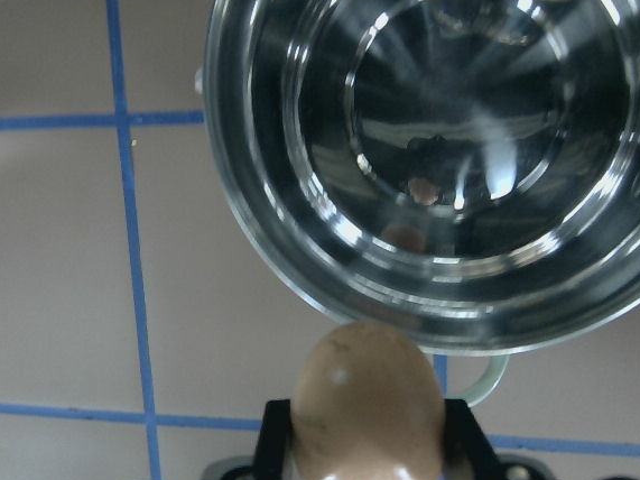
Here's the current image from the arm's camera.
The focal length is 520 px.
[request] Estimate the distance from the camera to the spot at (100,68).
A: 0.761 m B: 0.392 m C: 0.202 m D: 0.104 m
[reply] B
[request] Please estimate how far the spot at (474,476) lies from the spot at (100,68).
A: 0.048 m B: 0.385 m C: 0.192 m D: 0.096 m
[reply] B
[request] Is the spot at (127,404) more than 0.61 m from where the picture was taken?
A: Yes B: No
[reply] B
